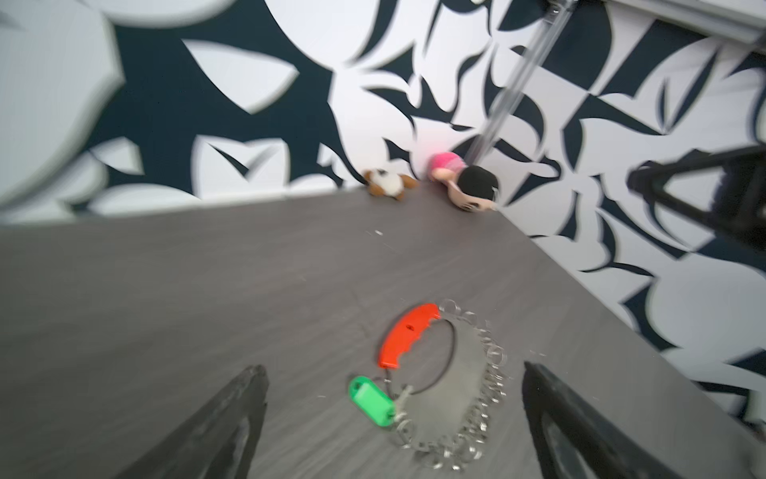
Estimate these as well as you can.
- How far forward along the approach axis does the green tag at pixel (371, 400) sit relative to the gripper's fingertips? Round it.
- The forward offset of the green tag at pixel (371, 400) from the gripper's fingertips along the gripper's pointing direction is 0.10 m.
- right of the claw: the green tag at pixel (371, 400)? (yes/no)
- no
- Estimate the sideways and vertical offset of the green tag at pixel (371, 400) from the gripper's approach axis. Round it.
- In the gripper frame, pointing the fingers straight at the green tag at pixel (371, 400) calls for a shift of 0.02 m to the left and 0.17 m down.
